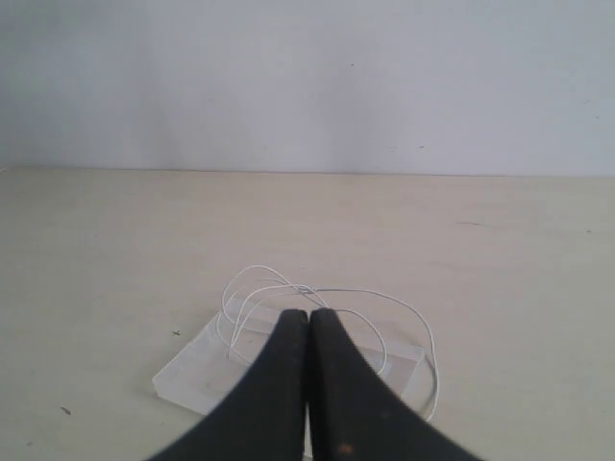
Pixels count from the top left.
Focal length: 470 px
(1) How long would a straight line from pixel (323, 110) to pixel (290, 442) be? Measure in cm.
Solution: 66 cm
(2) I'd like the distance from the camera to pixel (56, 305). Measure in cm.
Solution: 52 cm
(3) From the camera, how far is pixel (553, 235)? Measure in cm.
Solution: 51 cm
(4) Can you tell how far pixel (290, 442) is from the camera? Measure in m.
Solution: 0.06 m
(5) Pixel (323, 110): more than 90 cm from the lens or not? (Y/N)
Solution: N
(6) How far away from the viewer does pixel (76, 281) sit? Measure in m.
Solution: 0.56 m
